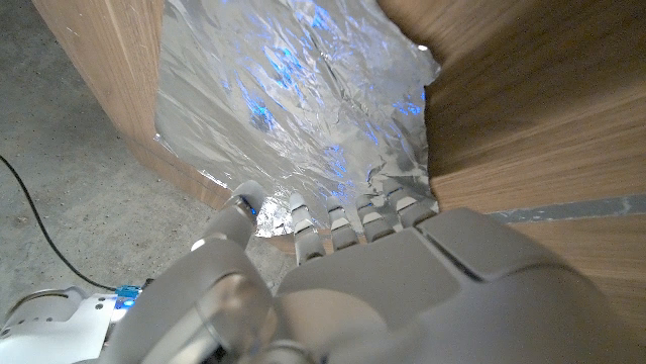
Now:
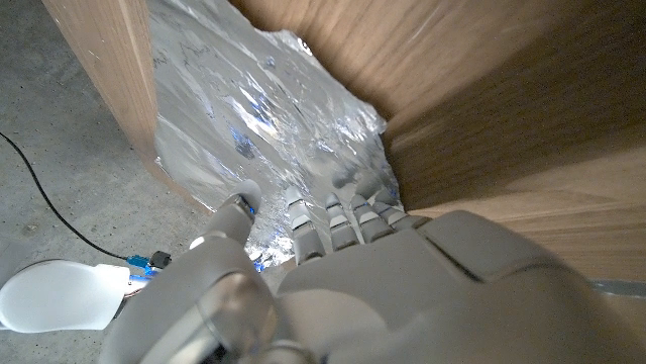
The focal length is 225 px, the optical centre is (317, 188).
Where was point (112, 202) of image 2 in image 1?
[102, 192]
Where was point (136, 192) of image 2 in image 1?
[126, 181]
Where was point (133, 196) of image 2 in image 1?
[124, 185]
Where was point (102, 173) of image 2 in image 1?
[90, 163]
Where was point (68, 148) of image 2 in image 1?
[52, 139]
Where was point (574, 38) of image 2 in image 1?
out of view
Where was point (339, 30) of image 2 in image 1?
out of view
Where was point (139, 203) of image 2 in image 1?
[130, 192]
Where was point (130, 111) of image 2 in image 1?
[113, 87]
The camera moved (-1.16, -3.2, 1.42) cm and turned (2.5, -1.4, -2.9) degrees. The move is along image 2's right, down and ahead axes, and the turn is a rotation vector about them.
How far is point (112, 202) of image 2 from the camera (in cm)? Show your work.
Match in image 1: (102, 192)
Lens distortion: small
Corrected for the turn = (102, 192) rotated by (-2.5, 1.4, 2.9) degrees = (112, 191)
Disparity in y = 191 − 202 = -11 px
Pixels from centre = 191 − 188 = 3 px
Depth = (focal length × move down − pixels from centre × move ahead) ÷ disparity = (225 × (-3.2) − 3 × 1.42) ÷ (-11) = (-720 − 4.26) ÷ (-11) = -724.26 ÷ (-11) = 65.8 cm
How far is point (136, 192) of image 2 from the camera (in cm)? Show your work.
Match in image 1: (126, 181)
Lens distortion: small
Corrected for the turn = (126, 181) rotated by (-2.5, 1.4, 2.9) degrees = (136, 182)
Disparity in y = 182 − 192 = -10 px
Pixels from centre = 182 − 188 = -6 px
Depth = (focal length × move down − pixels from centre × move ahead) ÷ disparity = (225 × (-3.2) − (-6) × 1.42) ÷ (-10) = (-720 − (-8.52)) ÷ (-10) = -711.48 ÷ (-10) = 71.1 cm
